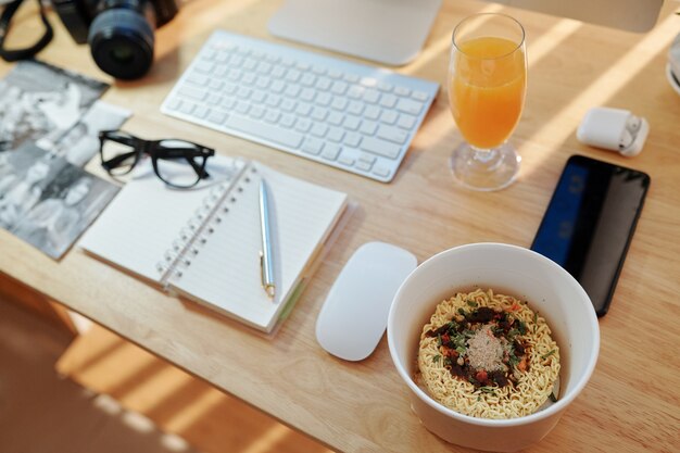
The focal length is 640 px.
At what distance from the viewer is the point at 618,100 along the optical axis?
81 cm

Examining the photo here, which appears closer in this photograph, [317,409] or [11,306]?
[317,409]

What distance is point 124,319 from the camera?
74 cm

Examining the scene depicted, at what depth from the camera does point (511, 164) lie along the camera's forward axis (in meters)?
0.79

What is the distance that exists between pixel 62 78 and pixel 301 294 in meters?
0.58

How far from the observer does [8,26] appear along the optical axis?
1.11 meters

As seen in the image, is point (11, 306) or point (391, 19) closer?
point (391, 19)

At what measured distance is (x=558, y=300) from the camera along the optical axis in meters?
0.57

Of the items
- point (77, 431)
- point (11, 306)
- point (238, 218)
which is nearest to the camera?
point (238, 218)

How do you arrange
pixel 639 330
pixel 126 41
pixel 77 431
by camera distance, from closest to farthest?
pixel 639 330 < pixel 126 41 < pixel 77 431

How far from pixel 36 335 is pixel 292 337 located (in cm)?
90

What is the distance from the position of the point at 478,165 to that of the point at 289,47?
36 cm

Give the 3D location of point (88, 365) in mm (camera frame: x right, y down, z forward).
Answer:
(-526, 291, 1337)

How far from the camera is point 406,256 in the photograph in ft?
2.37

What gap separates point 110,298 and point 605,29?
75 cm

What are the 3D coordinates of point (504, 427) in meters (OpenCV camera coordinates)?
(0.13, 0.16, 0.50)

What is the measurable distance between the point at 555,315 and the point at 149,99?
0.67 m

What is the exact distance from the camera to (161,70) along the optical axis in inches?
39.3

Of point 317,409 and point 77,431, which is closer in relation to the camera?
point 317,409

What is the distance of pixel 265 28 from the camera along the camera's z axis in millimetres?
1007

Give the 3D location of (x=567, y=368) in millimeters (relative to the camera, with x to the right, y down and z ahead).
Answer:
(201, 126, 564)

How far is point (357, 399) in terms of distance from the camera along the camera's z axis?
645mm

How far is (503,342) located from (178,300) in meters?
0.38
